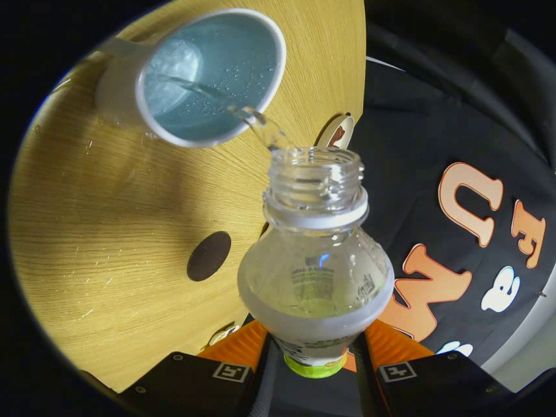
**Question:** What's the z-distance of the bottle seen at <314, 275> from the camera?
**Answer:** I'd estimate 72 mm.

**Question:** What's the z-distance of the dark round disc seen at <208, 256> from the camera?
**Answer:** I'd estimate 324 mm.

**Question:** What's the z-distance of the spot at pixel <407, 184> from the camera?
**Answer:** I'd estimate 630 mm.

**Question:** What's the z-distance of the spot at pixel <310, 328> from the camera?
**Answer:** I'd estimate 68 mm.

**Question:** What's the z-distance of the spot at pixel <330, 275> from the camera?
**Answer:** I'd estimate 71 mm.

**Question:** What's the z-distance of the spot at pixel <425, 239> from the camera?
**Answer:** I'd estimate 574 mm.

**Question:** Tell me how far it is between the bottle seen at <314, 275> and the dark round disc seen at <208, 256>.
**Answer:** ~287 mm

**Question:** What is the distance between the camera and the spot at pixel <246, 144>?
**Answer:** I'd estimate 268 mm.

